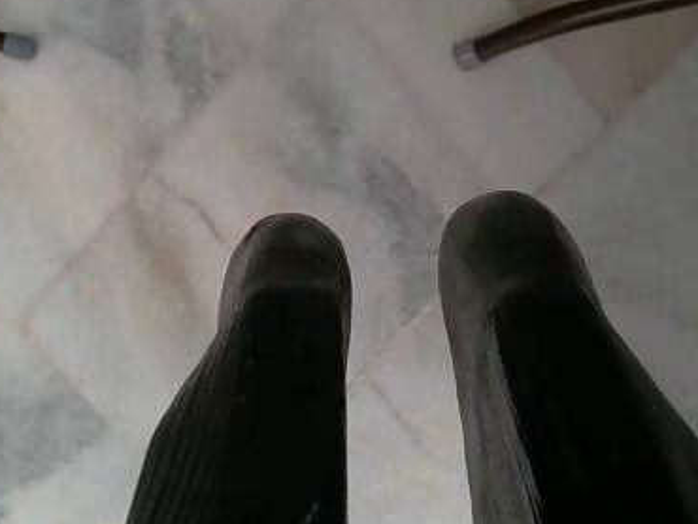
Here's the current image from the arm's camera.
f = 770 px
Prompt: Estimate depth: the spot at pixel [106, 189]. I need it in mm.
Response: 705 millimeters

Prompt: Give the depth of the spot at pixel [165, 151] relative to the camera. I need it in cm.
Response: 69.6 centimeters

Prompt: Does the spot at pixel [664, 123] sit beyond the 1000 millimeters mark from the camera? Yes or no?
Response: No

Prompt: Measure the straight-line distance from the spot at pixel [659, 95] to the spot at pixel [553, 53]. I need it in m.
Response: 0.092 meters

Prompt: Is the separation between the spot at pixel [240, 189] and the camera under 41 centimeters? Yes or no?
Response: No

